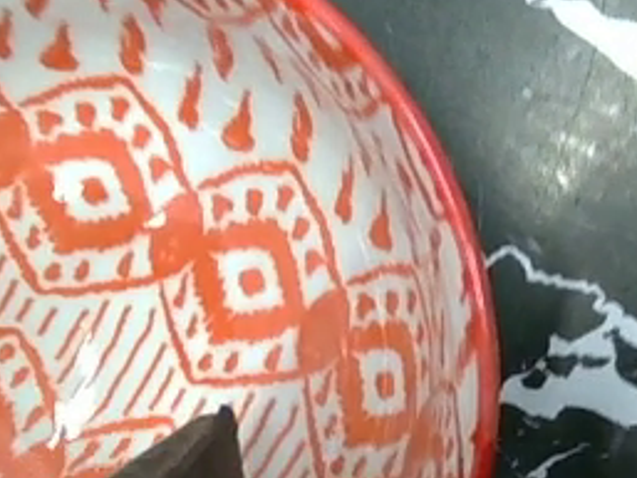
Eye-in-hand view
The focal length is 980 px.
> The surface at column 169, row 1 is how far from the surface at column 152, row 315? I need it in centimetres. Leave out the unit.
5.8
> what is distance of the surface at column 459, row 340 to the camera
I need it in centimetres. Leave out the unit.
11.2
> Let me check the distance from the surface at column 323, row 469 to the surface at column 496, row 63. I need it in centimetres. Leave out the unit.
7.3
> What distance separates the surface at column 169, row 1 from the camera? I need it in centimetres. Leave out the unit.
13.4
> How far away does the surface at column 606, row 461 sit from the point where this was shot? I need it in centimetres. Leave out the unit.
15.8
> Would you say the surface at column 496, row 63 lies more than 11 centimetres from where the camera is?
yes
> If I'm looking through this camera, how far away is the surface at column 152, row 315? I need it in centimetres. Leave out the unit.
17.0
